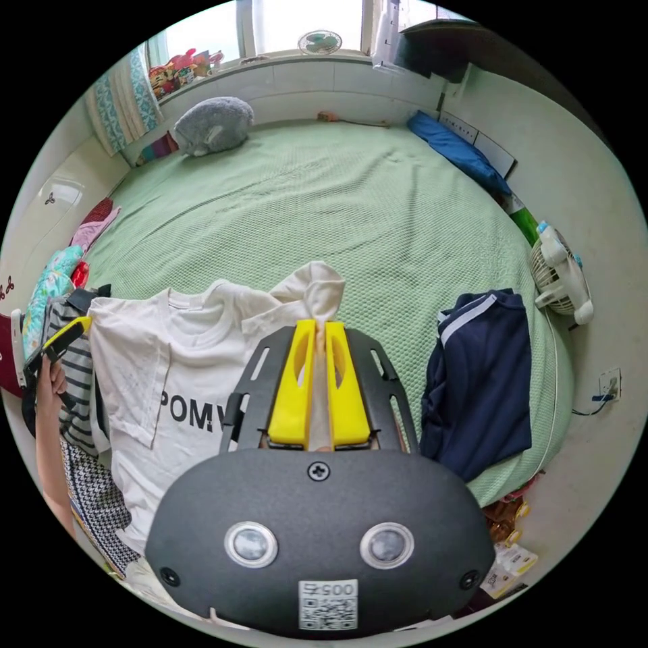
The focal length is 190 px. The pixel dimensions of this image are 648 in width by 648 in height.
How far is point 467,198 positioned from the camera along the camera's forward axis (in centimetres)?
44.9

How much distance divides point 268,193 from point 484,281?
0.60 meters

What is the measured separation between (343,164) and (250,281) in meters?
0.52

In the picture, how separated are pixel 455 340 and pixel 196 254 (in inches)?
21.11

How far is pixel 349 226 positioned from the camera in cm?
37.6

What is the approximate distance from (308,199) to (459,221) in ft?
1.37

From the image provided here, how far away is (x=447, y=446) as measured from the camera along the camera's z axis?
0.20m

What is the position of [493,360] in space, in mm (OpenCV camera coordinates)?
(282, 56, 237)

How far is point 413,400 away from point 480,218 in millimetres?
593

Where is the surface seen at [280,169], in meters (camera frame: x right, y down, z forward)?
(-0.152, -0.531, 0.497)

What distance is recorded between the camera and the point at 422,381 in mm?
274

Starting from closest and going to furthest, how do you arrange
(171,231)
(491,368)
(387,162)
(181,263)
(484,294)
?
(491,368)
(484,294)
(181,263)
(171,231)
(387,162)

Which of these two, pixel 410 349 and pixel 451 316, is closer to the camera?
pixel 451 316

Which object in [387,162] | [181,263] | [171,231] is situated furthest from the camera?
[387,162]

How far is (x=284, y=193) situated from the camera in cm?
42.7

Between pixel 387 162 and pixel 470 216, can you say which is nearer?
pixel 470 216

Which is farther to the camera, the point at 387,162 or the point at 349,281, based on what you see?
the point at 387,162

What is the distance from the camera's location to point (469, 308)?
9.83 inches

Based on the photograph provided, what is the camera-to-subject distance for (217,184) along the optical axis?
19.25 inches

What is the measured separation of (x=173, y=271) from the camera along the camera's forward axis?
34.9cm

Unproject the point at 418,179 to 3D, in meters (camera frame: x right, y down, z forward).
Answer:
(0.306, -0.479, 0.462)

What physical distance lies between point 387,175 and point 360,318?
0.51 meters

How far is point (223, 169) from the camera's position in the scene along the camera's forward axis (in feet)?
1.77
